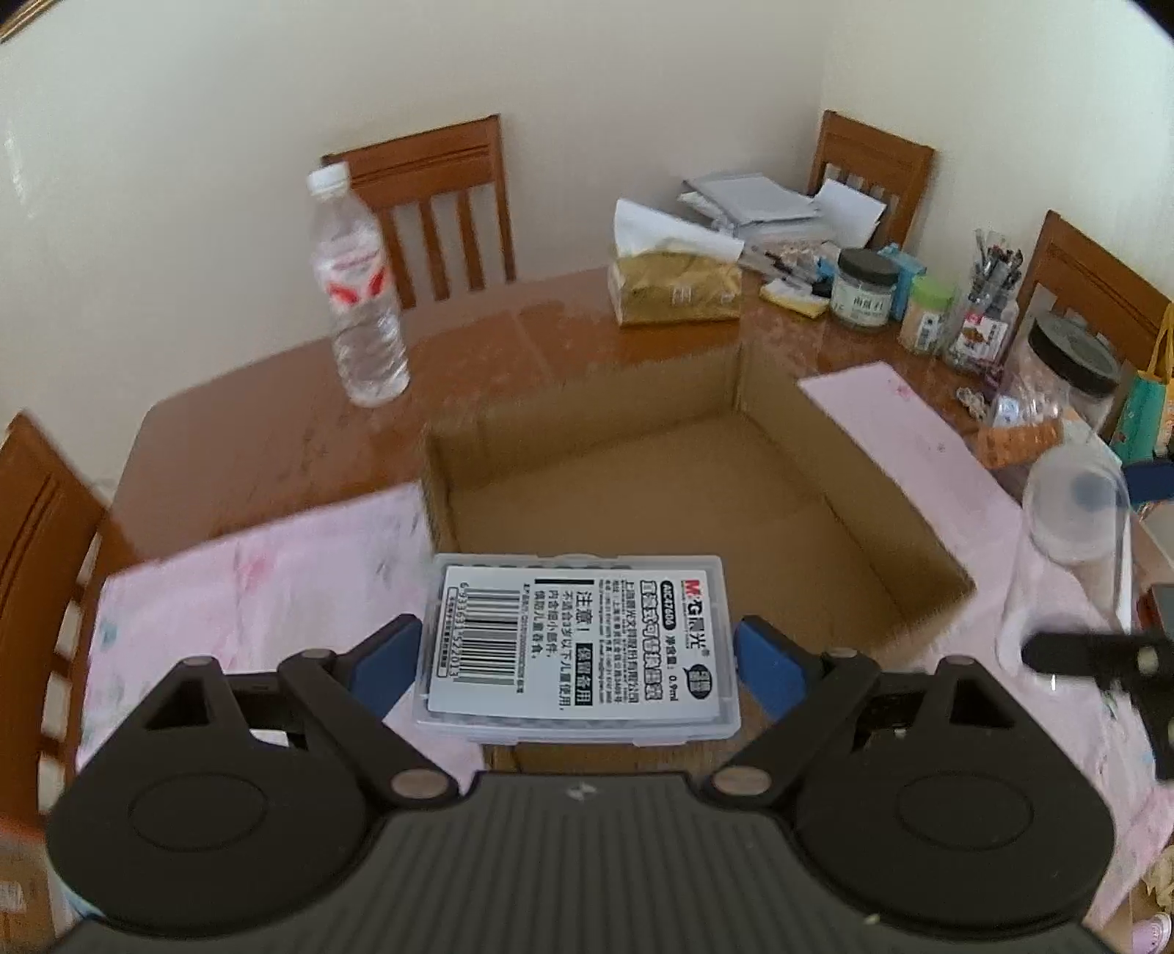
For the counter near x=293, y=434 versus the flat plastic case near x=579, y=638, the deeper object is the counter.
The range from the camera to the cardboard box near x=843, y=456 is 31.8 centimeters.
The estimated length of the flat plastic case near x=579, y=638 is 8.2 centimeters.
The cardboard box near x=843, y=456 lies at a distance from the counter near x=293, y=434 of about 46.0 centimeters.
